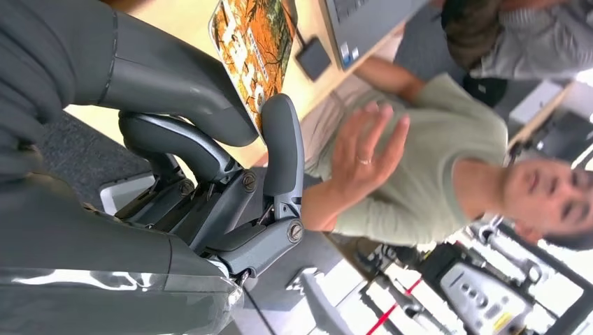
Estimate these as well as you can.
how far away is the spot at pixel (439, 130) from the camera in this shot
Use a full sentence.
The spot at pixel (439, 130) has a depth from the camera of 26.9 inches.

What's the camera's distance to the spot at pixel (466, 165)? Use a full sentence.
The photo places the spot at pixel (466, 165) at a depth of 25.6 inches.

what is distance of the spot at pixel (489, 121) to the camera
Use a full sentence.
The depth of the spot at pixel (489, 121) is 26.6 inches.

How far from the camera would you say the spot at pixel (443, 168) is? Use a full sentence.
The camera sees the spot at pixel (443, 168) at a depth of 26.0 inches.

Let me know the depth of the spot at pixel (436, 126). Use a full sentence.
The depth of the spot at pixel (436, 126) is 27.2 inches.

